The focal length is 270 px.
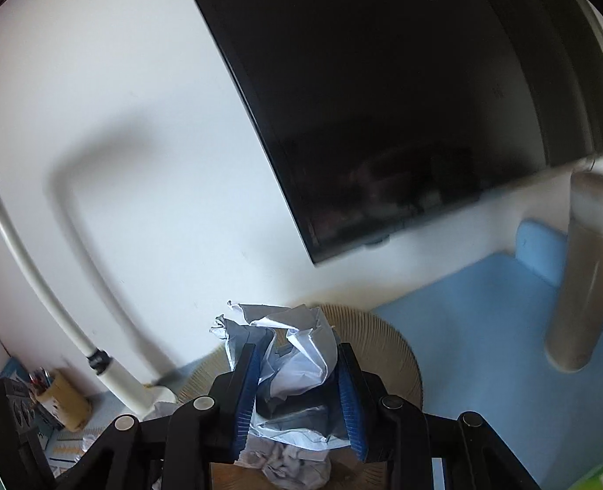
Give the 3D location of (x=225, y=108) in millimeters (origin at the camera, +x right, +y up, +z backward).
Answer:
(-89, 169, -288)

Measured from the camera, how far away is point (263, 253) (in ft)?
1.175

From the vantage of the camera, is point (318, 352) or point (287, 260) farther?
point (287, 260)

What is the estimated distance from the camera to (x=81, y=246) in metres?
0.308

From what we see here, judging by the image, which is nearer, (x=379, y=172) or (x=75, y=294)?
(x=379, y=172)

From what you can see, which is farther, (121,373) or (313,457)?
(121,373)

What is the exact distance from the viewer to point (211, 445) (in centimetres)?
5.8

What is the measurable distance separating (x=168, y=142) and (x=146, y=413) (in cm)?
39.7

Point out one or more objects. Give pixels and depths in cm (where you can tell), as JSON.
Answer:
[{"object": "dark screen", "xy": [401, 103], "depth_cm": 21.5}, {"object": "tall grey cylinder", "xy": [585, 274]}]

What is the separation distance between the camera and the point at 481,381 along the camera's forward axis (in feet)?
0.632

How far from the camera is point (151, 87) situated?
26.0 cm

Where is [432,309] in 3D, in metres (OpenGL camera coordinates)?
(0.170, -0.078, -0.312)

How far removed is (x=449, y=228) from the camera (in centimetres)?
37.8

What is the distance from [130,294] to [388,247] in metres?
0.394

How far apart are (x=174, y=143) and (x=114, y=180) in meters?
0.099

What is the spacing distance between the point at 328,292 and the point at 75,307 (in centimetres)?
43.5

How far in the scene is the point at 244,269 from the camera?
0.362 meters

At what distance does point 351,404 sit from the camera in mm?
79
